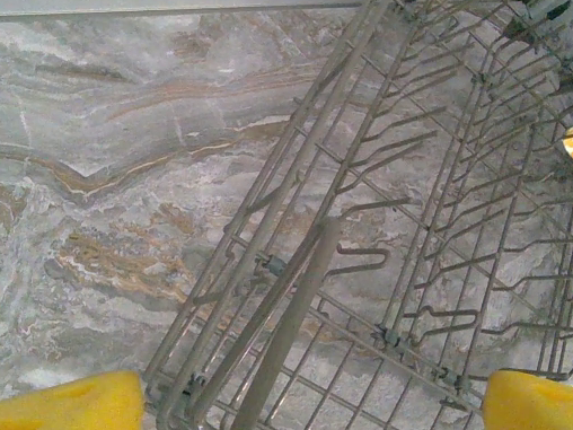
Aligning with the aluminium wall rail at (109,1). Lateral correction? Vertical correction?
1) left by 169 mm, then up by 86 mm
2) left by 169 mm, then down by 86 mm
3) right by 169 mm, then down by 86 mm
4) right by 169 mm, then up by 86 mm
Answer: 1
How far must you still advance to be level with the aluminium wall rail at (109,1)?
1) 340 mm
2) 1531 mm
3) 3249 mm
4) 721 mm
Answer: 1
